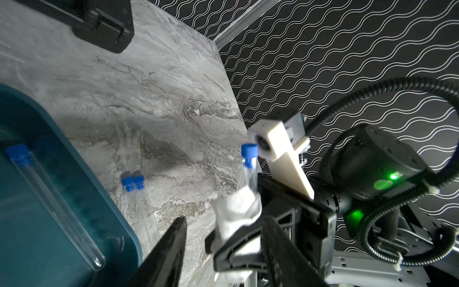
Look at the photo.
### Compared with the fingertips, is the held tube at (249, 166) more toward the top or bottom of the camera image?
The held tube at (249, 166) is closer to the top edge than the fingertips.

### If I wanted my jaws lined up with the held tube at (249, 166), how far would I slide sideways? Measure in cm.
2.3 cm right, more or less.

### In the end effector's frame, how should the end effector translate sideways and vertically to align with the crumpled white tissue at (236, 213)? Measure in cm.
Move the gripper 0.9 cm right and 3.3 cm down.

